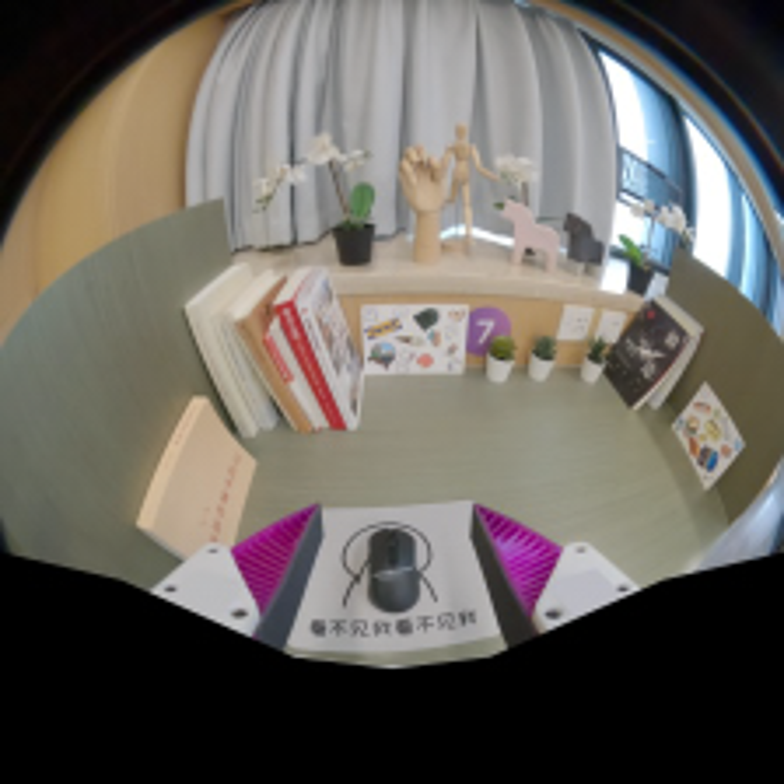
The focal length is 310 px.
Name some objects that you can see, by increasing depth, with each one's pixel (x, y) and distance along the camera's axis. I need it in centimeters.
black computer mouse: [393, 586]; 28.6 cm
white mouse pad: [456, 610]; 28.6 cm
beige book: [201, 481]; 32.2 cm
white book: [201, 309]; 35.1 cm
white orchid plant: [323, 148]; 36.5 cm
red book: [285, 306]; 37.3 cm
white book: [316, 306]; 41.4 cm
white book: [299, 383]; 45.1 cm
wooden hand model: [421, 176]; 45.2 cm
wooden mannequin figure: [463, 155]; 49.8 cm
white orchid plant: [516, 169]; 49.9 cm
pink horse figurine: [526, 232]; 54.5 cm
small potted plant: [502, 351]; 57.6 cm
small potted plant: [544, 355]; 58.5 cm
sticker sheet: [397, 337]; 59.4 cm
small potted plant: [593, 362]; 59.6 cm

